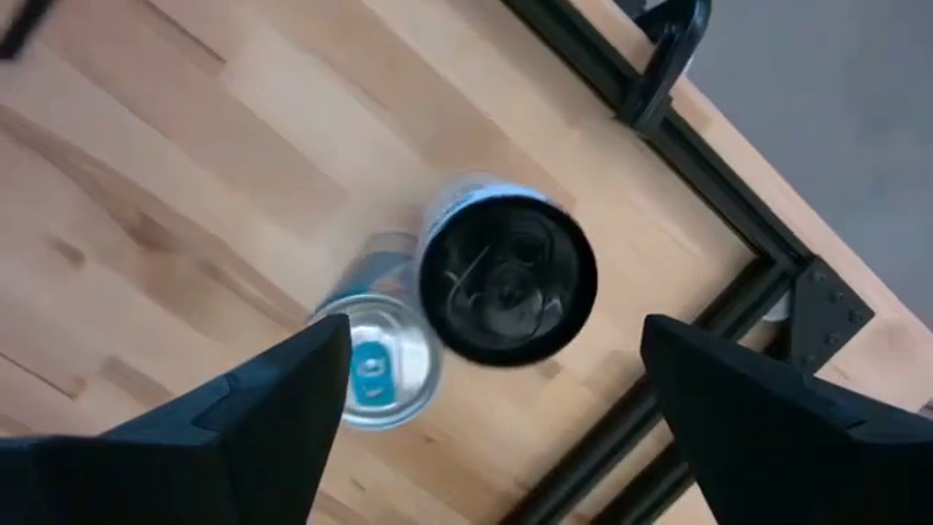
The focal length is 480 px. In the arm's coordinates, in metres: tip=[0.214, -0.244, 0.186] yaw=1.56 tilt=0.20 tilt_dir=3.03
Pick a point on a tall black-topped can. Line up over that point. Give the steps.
Tall black-topped can: pixel (506, 282)
Spot straight below the gripper: (497, 303)
Error right in the picture ≈ 0.002 m
Error up in the picture ≈ 0.006 m
Picture right, in the arm's axes = (cos(yaw), sin(yaw)) = (cos(1.56), sin(1.56)) = (0.011, 1.000)
Picture up, in the arm's axes = (-sin(yaw), cos(yaw)) = (-1.000, 0.011)
Move = error right × picture right + error up × picture up = 0.002 × (0.011, 1.000) + 0.006 × (-1.000, 0.011) = (-0.006, 0.002) m
New position = tip + move = (0.214, -0.244) + (-0.006, 0.002) = (0.208, -0.242) m
Length of the move = √((-0.006)² + 0.002²) = 0.006 m
Lined up already (within 0.02 m)? 0.006 < 0.02, so yes
